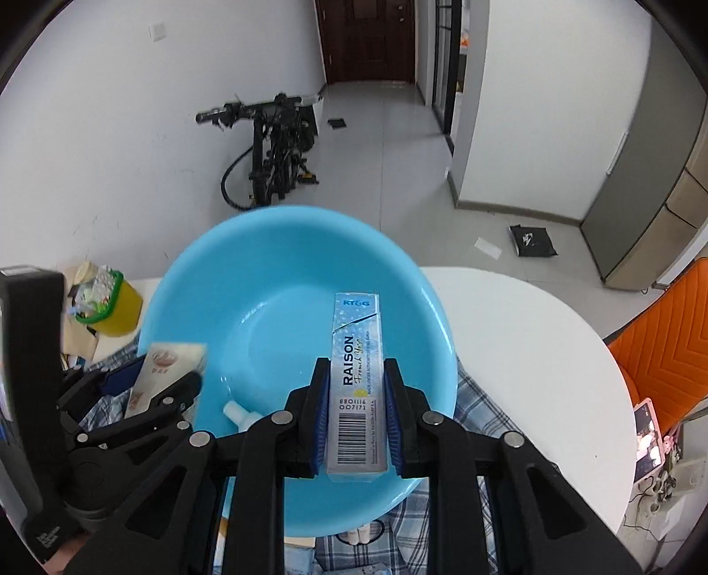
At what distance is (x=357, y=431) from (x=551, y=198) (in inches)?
71.43

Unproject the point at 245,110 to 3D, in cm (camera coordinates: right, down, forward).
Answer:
(-31.4, -54.8, 61.9)

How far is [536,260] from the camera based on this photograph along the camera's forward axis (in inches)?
49.25

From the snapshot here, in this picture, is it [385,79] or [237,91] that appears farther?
[385,79]

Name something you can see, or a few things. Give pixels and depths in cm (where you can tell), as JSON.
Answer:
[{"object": "slim light-blue Raison carton", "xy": [357, 380], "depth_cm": 11.0}, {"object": "big blue plastic basin", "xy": [265, 274], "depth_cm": 30.5}, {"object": "plaid cloth", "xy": [478, 411], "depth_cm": 26.5}, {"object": "white round table", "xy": [531, 335], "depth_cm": 33.6}, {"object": "orange chair", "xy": [667, 335]}]

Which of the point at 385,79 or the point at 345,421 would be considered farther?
the point at 385,79

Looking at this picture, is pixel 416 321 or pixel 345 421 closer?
pixel 345 421

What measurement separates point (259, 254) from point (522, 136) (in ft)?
4.600

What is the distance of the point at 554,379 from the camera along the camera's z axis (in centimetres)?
29.9

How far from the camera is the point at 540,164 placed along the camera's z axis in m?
1.090

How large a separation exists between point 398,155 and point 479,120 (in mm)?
887

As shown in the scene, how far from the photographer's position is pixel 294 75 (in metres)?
1.839

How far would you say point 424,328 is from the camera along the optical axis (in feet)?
0.676

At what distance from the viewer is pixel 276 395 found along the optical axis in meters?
0.307

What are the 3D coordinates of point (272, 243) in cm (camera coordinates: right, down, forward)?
(-8.2, -5.5, 26.8)

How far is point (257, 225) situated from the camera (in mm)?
247

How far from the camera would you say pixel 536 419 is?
0.910ft

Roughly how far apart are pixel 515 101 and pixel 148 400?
4.837 feet
